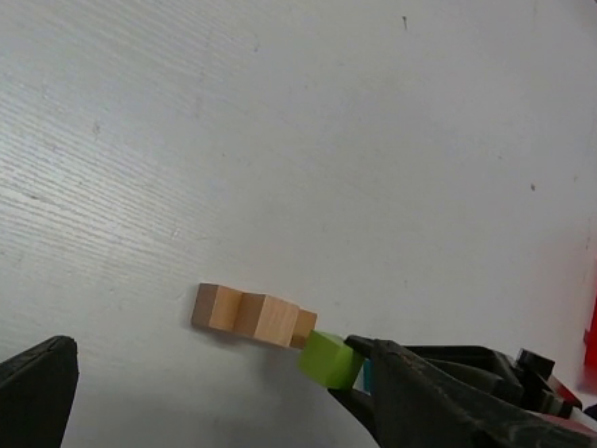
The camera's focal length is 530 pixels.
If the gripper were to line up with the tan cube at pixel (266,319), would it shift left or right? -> Right
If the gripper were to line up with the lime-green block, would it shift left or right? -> Right
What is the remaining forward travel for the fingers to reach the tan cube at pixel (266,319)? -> 92 mm
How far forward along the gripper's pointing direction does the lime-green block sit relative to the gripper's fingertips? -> 72 mm
